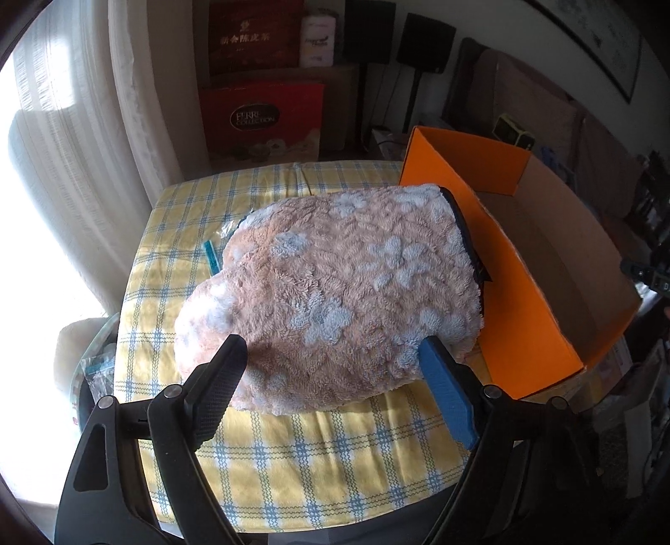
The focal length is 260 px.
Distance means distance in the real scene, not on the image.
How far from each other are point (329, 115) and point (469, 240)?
65.6cm

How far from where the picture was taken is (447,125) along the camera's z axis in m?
0.87

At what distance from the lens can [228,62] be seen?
429 mm

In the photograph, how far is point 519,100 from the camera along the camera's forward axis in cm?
63.6

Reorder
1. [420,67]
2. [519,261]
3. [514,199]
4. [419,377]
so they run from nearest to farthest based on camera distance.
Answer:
[419,377]
[519,261]
[514,199]
[420,67]

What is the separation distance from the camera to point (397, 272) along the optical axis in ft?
0.41

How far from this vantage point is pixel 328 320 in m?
0.12

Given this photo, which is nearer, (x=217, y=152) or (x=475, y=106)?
(x=217, y=152)

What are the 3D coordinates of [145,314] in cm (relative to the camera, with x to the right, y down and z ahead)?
(-17.8, 4.0, 19.3)

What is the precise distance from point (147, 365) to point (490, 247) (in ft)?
0.97

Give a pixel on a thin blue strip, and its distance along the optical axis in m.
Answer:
[212, 258], 0.236 m

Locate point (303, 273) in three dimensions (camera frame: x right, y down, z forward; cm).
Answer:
(-1.6, 0.1, 13.3)

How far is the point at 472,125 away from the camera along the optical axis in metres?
0.76

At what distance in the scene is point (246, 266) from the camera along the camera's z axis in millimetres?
138

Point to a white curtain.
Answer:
[74, 138]

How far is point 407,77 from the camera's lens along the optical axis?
79.0cm

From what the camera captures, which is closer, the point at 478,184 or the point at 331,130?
the point at 478,184

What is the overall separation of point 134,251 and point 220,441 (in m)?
0.38

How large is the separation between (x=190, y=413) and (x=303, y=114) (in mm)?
632
